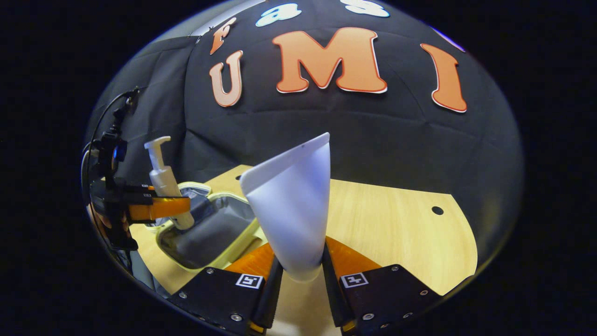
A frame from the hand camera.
**Can you tell if the point at (351, 183) is more than 14 inches away from the camera?**
yes

**Camera distance of the point at (199, 113)? A rough figure will do.**
about 26 inches

**Find the distance between the point at (211, 213) and the point at (305, 157). A rough figure will do.**
about 18 inches

**What's the z-distance of the point at (211, 213) from the camera? A rough figure will do.**
about 16 inches

